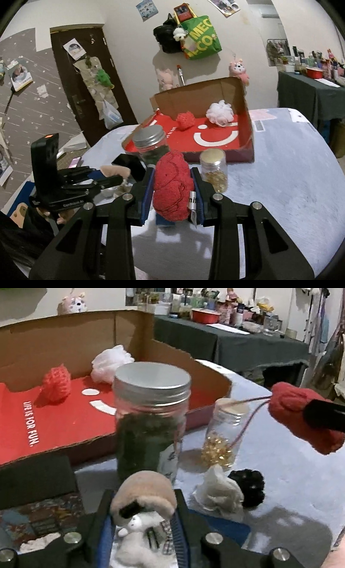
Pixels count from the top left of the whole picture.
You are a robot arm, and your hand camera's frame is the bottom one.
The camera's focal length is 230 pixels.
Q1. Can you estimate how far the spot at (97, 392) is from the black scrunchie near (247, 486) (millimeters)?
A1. ~304 millimeters.

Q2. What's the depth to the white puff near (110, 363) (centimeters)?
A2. ~39.1 centimeters.

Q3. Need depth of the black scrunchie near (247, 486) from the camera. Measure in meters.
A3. ~0.217 meters.

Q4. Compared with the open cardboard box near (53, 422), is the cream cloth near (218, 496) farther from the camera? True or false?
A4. False.

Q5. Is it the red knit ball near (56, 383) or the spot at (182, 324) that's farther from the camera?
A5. The spot at (182, 324).

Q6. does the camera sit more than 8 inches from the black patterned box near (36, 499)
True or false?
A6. False.

